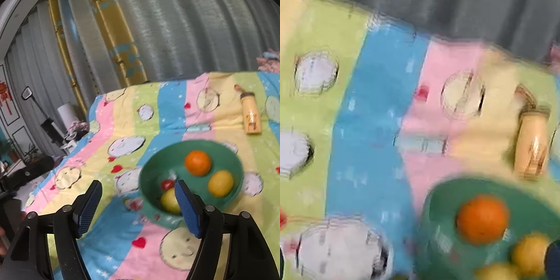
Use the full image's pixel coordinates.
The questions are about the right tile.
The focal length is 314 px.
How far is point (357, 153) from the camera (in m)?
0.495
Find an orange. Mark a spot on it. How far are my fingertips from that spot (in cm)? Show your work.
Where the fingertips would meet: at (417, 234), depth ≈ 13.1 cm
Orange: at (482, 218), depth ≈ 36.9 cm
Ahead = object depth − fingertip depth = 36.9 − 13.1 = 23.8 cm
Right of the fingertips ≈ 7.8 cm
Down from the fingertips ≈ 4.5 cm
Distance = √(ahead² + right² + down²) = √(23.8² + 7.8² + 4.5²) = 25.4 cm
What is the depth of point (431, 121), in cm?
58.1
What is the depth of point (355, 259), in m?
0.312
